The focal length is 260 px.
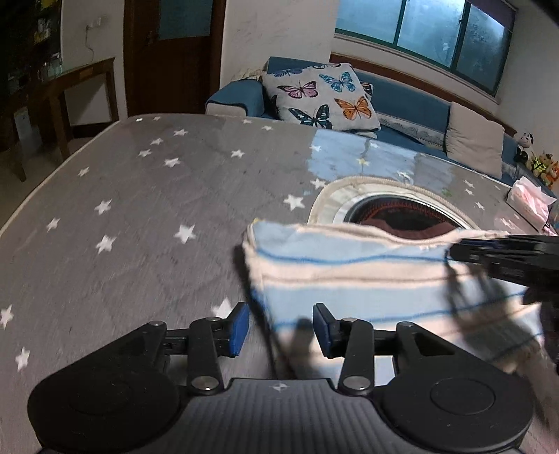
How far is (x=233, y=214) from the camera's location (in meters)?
0.277

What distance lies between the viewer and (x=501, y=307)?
212 millimetres

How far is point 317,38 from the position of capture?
1.395 metres

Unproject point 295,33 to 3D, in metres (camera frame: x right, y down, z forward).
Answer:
(0.099, -1.499, 1.369)

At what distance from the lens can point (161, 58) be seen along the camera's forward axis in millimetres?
1606

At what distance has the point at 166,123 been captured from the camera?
1.496 feet

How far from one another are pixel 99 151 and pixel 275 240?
391 mm

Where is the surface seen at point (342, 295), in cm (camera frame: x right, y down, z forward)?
(4.9, 3.9, 20.2)

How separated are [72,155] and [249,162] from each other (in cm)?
35.5

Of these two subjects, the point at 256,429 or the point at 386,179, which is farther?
the point at 386,179

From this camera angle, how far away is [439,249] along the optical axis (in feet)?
0.853

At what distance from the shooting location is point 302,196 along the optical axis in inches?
12.51

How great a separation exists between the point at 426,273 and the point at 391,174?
23.1 centimetres

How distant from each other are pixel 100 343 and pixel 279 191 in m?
0.259

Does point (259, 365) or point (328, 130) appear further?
point (328, 130)

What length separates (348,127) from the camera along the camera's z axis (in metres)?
1.326

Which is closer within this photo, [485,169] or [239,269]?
[239,269]

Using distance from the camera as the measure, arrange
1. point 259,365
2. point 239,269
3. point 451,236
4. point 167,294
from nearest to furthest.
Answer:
point 259,365 < point 167,294 < point 239,269 < point 451,236

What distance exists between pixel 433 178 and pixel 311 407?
0.502m

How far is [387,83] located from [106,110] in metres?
2.379

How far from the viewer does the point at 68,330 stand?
0.155 metres

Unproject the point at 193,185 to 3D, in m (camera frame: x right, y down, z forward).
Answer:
(-0.110, -0.077, 0.309)

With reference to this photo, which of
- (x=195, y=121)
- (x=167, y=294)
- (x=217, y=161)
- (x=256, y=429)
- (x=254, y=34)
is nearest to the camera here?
(x=256, y=429)
